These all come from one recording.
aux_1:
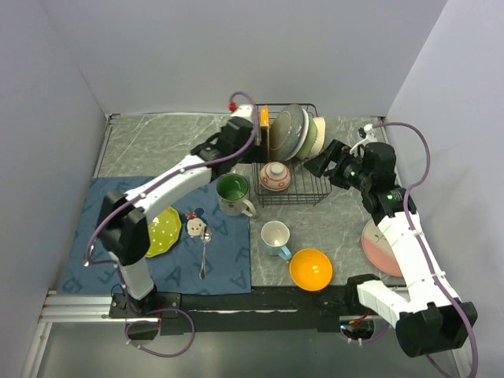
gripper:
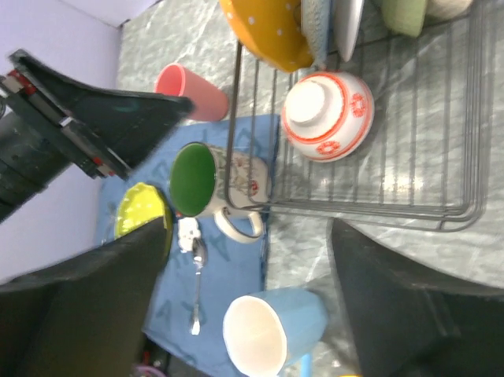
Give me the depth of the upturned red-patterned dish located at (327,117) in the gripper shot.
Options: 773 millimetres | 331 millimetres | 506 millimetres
331 millimetres
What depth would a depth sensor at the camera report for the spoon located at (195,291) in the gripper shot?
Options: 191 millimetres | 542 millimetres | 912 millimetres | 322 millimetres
542 millimetres
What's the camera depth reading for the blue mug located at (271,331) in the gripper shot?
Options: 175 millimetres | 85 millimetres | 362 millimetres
362 millimetres
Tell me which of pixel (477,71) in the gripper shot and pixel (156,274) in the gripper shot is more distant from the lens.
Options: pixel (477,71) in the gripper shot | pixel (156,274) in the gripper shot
pixel (477,71) in the gripper shot
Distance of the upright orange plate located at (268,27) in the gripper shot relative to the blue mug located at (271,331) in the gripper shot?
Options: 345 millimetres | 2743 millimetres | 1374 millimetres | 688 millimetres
345 millimetres
